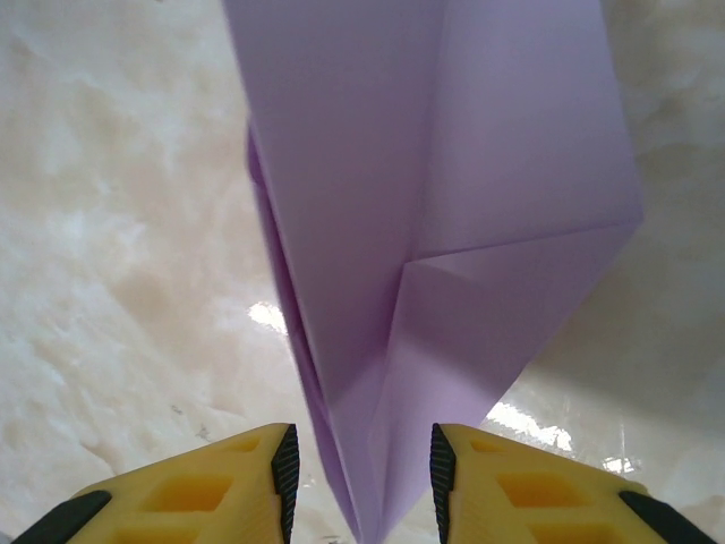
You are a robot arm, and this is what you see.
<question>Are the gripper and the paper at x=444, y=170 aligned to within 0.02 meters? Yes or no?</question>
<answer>No</answer>
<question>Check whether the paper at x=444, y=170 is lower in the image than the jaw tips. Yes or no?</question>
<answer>No</answer>
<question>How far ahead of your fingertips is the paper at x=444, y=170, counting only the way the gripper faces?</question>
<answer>1.6 inches</answer>
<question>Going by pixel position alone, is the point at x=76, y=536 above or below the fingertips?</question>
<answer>Below</answer>
